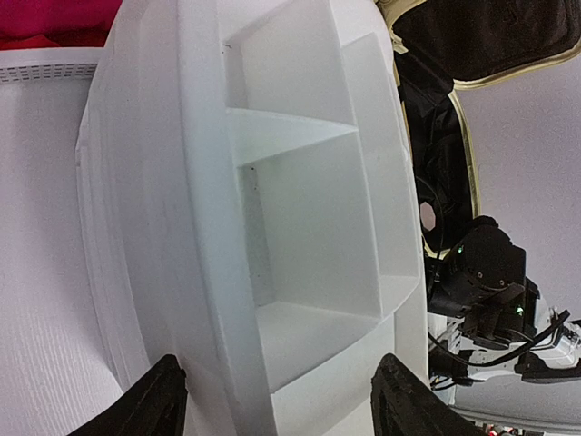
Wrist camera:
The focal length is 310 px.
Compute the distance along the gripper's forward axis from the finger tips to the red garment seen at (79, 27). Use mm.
154 millimeters

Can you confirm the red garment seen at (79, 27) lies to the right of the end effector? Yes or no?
No

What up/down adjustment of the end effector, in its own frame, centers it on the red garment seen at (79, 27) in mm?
Up 142 millimeters

